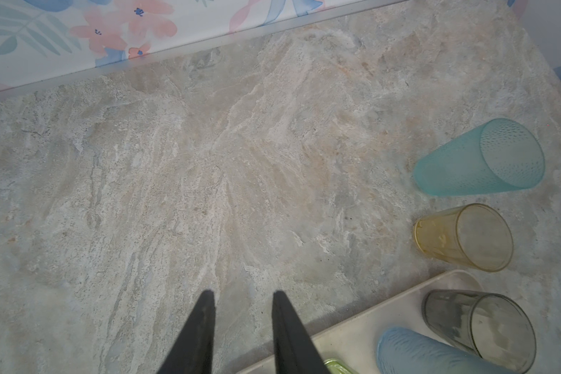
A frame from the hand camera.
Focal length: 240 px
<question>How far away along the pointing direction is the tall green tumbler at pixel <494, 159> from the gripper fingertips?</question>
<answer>about 18.7 cm</answer>
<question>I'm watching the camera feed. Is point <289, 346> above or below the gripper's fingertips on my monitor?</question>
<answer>below</answer>
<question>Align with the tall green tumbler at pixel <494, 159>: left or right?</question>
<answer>right</answer>
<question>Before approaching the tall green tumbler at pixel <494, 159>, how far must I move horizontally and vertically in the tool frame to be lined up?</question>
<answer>right: 28.7 cm, down: 3.2 cm</answer>
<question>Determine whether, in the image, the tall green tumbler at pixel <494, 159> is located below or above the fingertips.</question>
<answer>above</answer>
